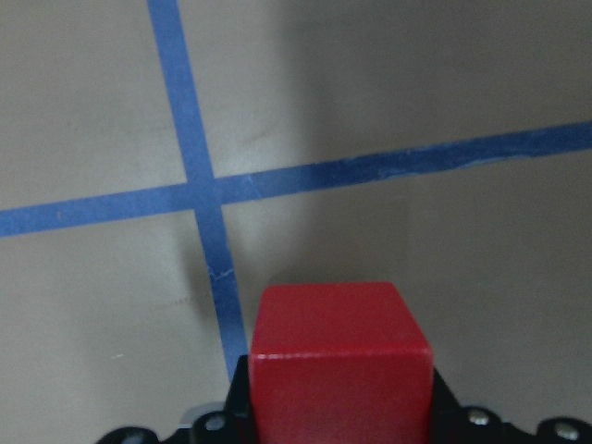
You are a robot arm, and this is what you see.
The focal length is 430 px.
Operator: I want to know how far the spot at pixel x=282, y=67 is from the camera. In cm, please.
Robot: about 14.9 centimetres
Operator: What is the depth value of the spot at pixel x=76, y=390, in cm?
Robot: about 17.6 centimetres
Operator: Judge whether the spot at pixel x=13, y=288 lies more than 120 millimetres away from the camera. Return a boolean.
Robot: true
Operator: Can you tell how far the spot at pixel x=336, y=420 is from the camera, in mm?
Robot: about 121 millimetres
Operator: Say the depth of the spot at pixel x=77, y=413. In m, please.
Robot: about 0.179 metres
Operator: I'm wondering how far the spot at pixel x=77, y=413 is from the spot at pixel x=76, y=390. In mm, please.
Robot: about 11 millimetres
